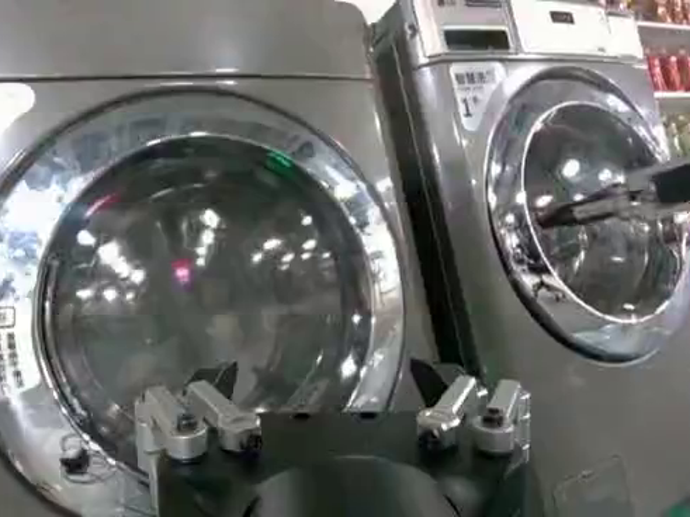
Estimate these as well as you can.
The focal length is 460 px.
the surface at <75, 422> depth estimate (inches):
19
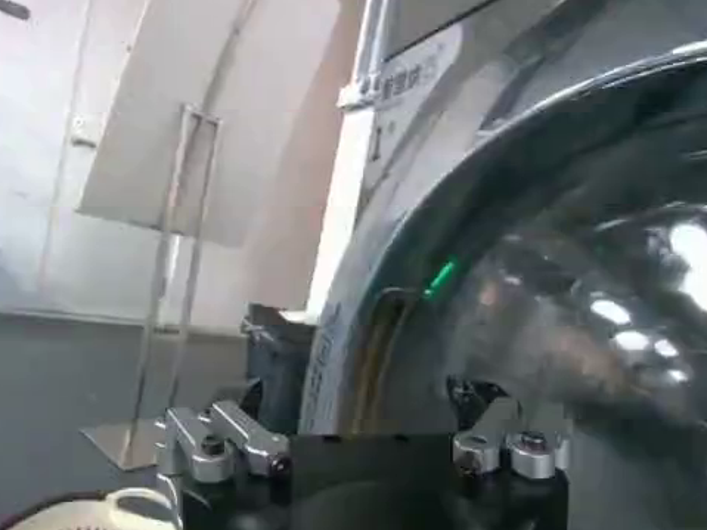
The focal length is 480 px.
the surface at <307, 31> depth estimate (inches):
61
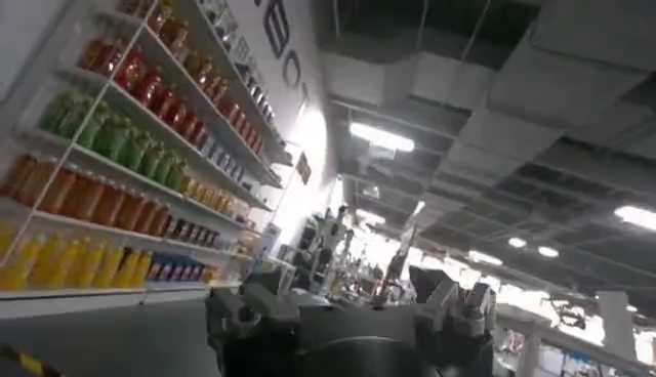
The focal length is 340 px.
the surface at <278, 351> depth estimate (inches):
5
